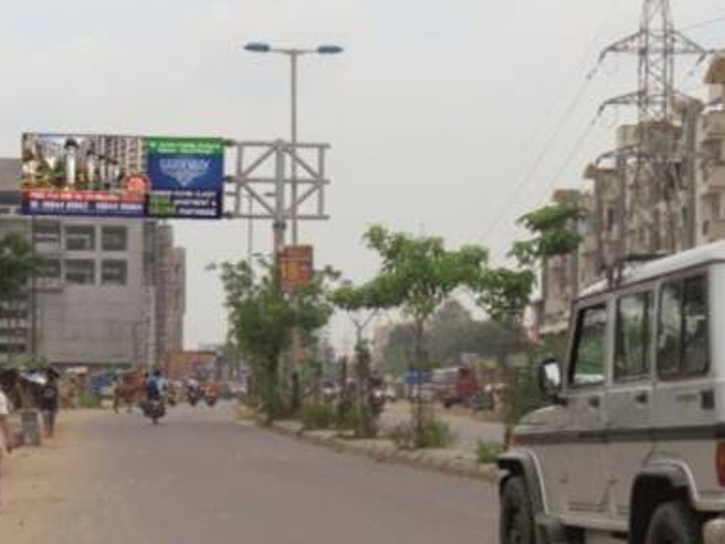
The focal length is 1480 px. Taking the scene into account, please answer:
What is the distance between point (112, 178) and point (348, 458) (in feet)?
41.9

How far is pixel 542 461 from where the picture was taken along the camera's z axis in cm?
1029

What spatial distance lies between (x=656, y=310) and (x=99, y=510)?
37.1 ft

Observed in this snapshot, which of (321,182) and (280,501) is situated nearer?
(280,501)

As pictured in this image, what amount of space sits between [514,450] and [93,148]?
30530 millimetres

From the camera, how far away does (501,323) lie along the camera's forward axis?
94.0ft

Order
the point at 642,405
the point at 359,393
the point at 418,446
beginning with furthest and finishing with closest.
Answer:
the point at 359,393 > the point at 418,446 > the point at 642,405

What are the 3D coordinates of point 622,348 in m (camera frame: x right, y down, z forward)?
(1.61, 0.47, 9.14)

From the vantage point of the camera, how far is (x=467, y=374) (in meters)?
74.0

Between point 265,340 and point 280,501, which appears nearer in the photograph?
point 280,501

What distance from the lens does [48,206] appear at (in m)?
39.3

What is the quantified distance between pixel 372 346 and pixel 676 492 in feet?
100.0

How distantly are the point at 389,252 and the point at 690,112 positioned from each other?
22077mm

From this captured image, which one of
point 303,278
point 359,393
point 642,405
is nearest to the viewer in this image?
point 642,405

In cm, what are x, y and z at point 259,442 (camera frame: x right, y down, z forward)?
(-261, 432, 3717)

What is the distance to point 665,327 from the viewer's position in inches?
332

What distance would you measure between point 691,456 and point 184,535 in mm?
8388

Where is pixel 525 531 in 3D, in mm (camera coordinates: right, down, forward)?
(1172, 1863, 10525)

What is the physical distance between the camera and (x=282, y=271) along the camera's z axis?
4603 centimetres

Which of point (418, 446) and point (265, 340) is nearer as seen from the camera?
point (418, 446)

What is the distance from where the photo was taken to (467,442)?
34.1m

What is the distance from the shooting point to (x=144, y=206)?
131 ft

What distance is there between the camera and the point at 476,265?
2888cm
